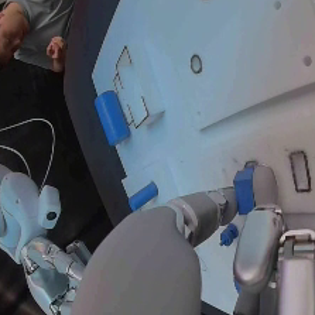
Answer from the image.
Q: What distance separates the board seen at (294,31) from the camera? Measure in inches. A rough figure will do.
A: 3 in
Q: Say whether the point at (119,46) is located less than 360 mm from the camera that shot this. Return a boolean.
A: true
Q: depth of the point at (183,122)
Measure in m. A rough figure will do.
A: 0.20 m
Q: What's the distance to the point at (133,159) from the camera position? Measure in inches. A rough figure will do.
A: 13 in
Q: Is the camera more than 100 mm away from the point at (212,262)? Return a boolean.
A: true
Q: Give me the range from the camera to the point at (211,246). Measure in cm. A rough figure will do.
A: 23 cm
